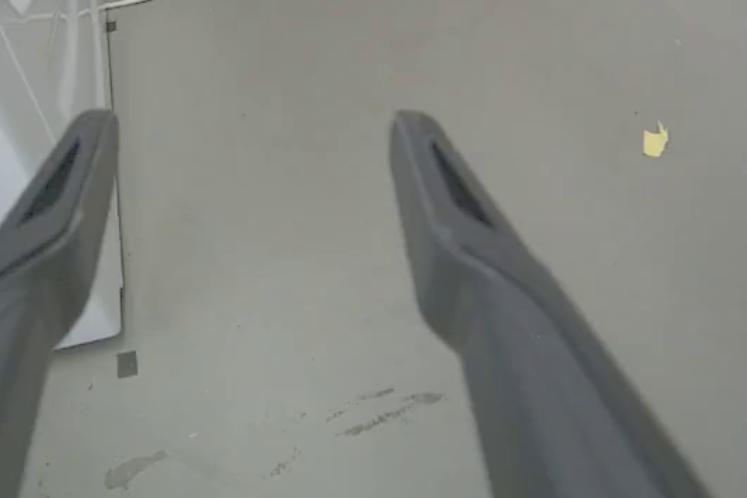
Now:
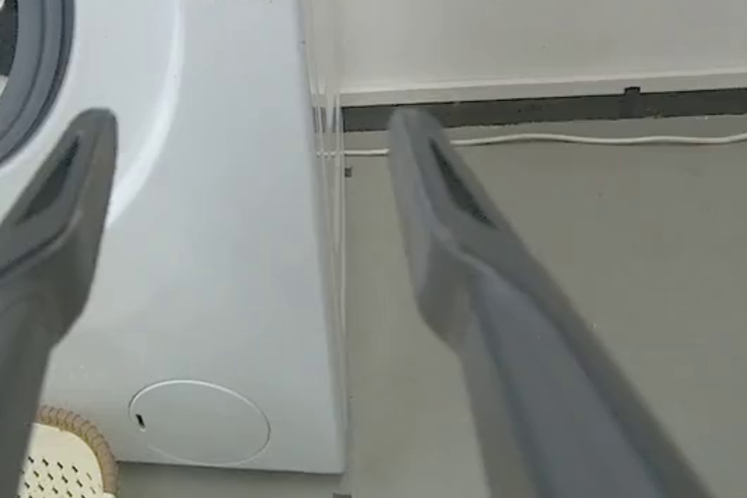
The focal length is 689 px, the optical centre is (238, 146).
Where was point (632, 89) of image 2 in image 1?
out of view
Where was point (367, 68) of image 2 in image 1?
out of view
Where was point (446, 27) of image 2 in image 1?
out of view
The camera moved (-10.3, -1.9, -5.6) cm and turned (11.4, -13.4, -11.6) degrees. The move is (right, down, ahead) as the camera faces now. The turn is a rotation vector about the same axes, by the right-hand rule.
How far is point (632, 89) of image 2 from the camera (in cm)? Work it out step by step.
In image 1: out of view, so can't triangulate
Estimated depth: about 94.2 cm
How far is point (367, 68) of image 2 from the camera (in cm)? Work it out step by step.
In image 1: out of view, so can't triangulate
Estimated depth: about 100.2 cm
